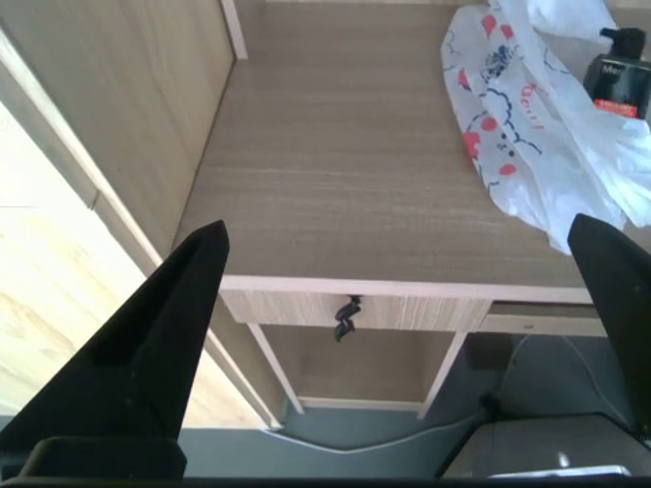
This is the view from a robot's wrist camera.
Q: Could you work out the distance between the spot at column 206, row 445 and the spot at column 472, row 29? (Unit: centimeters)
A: 94.5
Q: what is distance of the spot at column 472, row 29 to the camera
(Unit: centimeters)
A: 53.6
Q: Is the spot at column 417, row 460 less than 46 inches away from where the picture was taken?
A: yes
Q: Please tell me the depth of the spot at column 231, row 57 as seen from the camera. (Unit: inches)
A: 23.3
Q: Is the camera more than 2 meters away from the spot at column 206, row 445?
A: no
